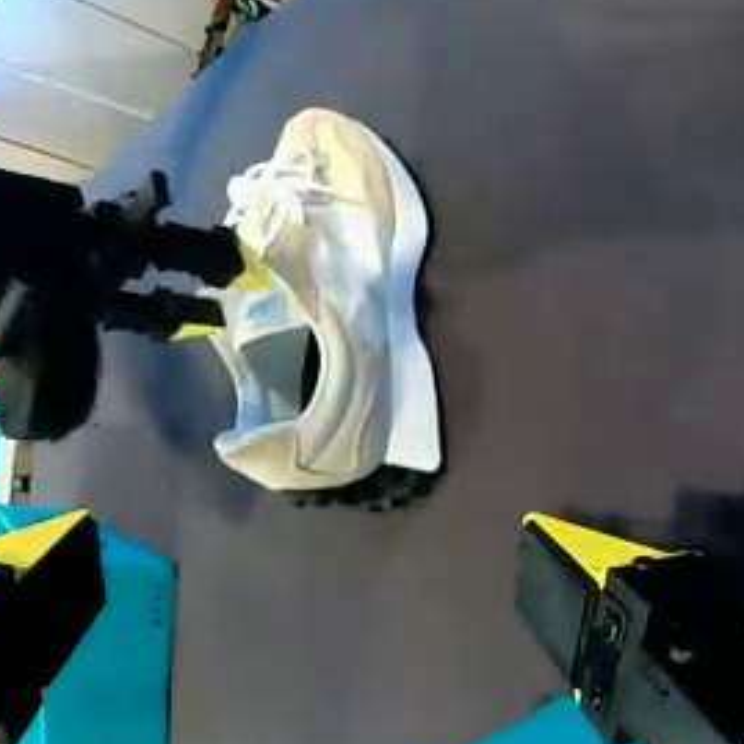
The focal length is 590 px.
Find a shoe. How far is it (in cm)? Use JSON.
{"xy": [305, 275], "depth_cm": 31.7}
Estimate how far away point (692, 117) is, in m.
0.248
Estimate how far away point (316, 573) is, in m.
0.388
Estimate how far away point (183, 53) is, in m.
2.681
